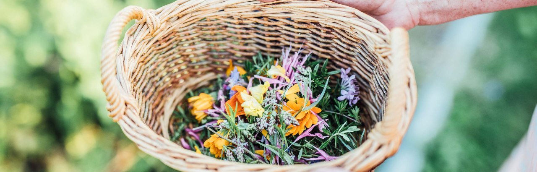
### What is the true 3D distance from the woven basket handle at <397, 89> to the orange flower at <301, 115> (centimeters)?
about 15.7 centimetres

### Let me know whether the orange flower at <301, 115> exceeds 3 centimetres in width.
yes

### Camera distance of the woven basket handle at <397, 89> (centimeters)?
about 45.9 centimetres

